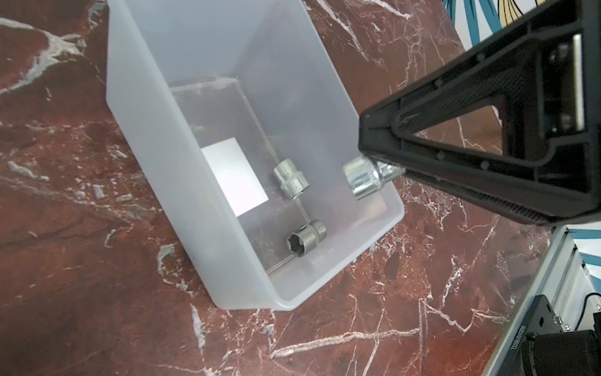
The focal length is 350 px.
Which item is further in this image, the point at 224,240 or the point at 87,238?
the point at 87,238

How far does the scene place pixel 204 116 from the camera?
23.9 cm

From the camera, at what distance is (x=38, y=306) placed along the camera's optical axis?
0.153 meters

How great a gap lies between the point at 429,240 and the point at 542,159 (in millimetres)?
240

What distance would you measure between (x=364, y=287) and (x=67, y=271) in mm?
193

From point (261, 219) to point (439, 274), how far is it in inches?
7.72

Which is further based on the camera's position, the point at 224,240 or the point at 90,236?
the point at 90,236

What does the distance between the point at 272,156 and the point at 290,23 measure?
0.081 metres

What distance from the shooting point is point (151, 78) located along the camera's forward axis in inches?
5.83

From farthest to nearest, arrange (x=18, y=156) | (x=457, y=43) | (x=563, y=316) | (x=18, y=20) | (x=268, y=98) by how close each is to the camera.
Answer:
(x=457, y=43) → (x=563, y=316) → (x=268, y=98) → (x=18, y=20) → (x=18, y=156)

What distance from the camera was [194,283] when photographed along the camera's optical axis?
195 mm

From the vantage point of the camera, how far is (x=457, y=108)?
0.148 m

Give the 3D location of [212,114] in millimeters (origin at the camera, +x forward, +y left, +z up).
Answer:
(243, 58, 44)

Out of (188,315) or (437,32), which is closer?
(188,315)

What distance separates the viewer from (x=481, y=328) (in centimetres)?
34.0

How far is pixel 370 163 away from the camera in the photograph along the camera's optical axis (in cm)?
14.8

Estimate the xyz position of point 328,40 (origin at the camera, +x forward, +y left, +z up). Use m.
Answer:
(0.356, -0.028, 0.130)

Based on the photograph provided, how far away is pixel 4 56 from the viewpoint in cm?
18.5

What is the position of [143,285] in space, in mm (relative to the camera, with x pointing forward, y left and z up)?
(180, 80, -48)

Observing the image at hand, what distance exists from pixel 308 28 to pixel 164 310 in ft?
0.555

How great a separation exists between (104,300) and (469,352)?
309mm

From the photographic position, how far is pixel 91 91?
203mm

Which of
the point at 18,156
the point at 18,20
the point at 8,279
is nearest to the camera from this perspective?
the point at 8,279
